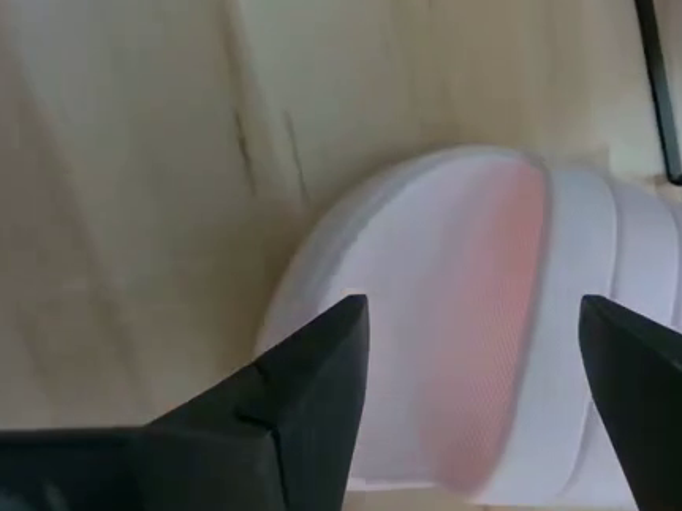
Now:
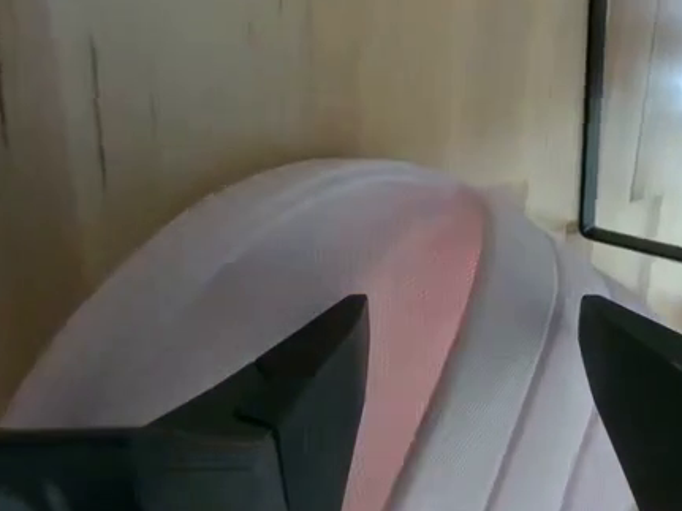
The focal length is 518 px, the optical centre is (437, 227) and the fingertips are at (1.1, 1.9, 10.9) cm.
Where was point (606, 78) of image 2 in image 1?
[665, 43]
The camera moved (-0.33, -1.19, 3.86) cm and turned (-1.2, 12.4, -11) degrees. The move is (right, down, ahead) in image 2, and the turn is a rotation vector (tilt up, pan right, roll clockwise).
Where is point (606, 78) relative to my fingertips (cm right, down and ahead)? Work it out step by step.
Match in image 1: (665, 43)
Lens distortion: small
Without the rotation = (665, 43) rotated by (1.2, -12.4, 11) degrees = (572, 78)
Shift in x = 572 − 606 = -34 px
Pixels from centre = 572 − 437 = 135 px
Depth = (focal length × move right − pixels from centre × move ahead) / shift = (518 × (-0.33) − 135 × 3.86) / (-34) = (-170.94 − 521.1) / (-34) = -692.04 / (-34) = 20.4 cm
Right of the camera = (x − centre x) × depth / focal length = (606 − 437) × 20.4 / 518 = 6.7 cm
Down from the camera = (y − centre y) × depth / focal length = (78 − 227) × 20.4 / 518 = -5.9 cm
Offset = (right, down, depth) − fingertips = (6.7, -5.9, 20.4) − (1.1, 1.9, 10.9) = (5.6, -7.8, 9.5) cm
Between the fingers? no
